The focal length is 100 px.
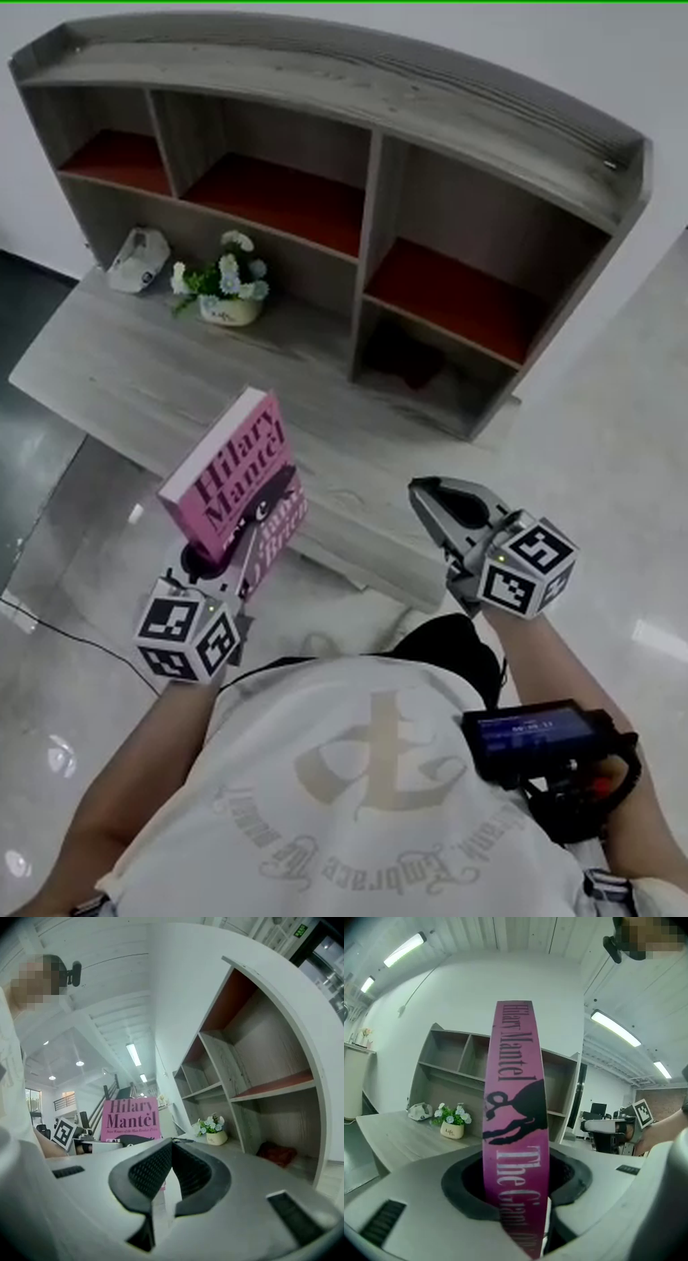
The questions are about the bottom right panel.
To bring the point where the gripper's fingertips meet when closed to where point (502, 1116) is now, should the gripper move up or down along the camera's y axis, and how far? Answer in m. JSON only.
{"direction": "up", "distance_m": 0.032}

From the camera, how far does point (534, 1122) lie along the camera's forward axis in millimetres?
69

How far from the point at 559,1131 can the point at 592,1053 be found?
353.5 centimetres

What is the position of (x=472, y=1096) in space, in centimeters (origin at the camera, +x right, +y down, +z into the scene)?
(-25.9, 4.6, 57.7)

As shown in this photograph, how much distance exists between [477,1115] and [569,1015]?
0.948m

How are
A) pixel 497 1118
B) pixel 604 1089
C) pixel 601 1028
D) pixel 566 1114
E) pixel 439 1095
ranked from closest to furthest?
pixel 497 1118
pixel 566 1114
pixel 439 1095
pixel 601 1028
pixel 604 1089

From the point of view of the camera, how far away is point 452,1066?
1.896ft

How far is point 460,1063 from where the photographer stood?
0.454 m

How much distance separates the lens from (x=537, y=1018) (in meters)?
0.599

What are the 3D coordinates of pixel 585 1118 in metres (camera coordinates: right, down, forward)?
(2.221, 0.967, 2.779)

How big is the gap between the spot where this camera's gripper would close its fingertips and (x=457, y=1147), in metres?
0.477

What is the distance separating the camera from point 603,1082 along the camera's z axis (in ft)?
10.395

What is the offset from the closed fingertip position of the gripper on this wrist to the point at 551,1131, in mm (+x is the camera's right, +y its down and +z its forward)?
(186, 188, 414)

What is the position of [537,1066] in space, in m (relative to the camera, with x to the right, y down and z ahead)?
(0.017, -0.019, 0.081)

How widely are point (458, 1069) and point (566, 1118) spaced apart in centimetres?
57.1

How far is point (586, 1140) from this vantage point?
9.637ft

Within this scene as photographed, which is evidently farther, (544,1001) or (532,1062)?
(544,1001)

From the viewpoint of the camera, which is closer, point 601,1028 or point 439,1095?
point 439,1095

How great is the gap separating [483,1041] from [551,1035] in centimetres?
43.4

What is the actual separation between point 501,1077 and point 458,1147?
51.4cm

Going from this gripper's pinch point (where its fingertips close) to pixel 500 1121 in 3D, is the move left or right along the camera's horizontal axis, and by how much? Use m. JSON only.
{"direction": "left", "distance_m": 0.022}

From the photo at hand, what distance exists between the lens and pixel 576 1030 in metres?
0.598

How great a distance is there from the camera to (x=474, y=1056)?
570 millimetres

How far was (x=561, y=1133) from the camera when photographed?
0.440 m

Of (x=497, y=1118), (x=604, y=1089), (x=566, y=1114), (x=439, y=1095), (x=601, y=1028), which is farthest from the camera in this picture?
(x=604, y=1089)

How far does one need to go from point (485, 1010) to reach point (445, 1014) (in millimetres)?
354

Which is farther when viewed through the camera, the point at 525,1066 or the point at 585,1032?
the point at 585,1032
